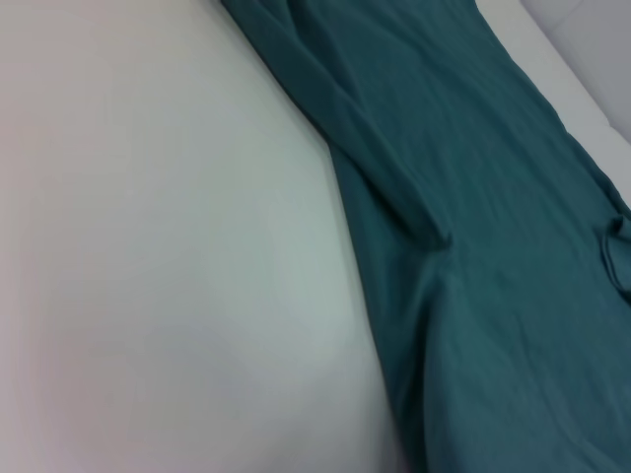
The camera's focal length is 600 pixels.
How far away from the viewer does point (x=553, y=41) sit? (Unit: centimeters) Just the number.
100
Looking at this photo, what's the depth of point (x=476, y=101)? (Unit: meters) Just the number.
0.57
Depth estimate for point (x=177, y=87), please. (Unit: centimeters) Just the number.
30
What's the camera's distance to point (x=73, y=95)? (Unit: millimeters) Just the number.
255
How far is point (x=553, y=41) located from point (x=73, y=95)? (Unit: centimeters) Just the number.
94
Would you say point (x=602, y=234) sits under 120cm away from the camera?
Yes.
